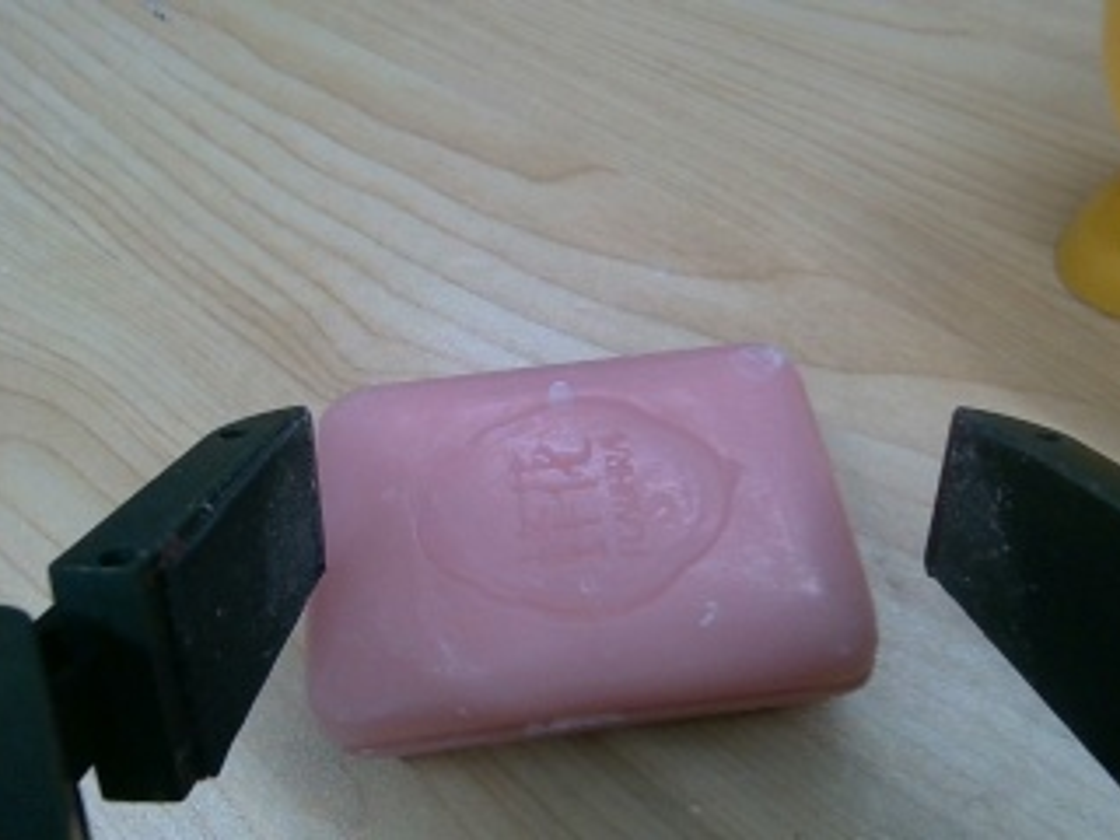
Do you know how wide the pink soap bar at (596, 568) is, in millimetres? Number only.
71

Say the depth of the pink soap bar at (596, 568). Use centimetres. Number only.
10

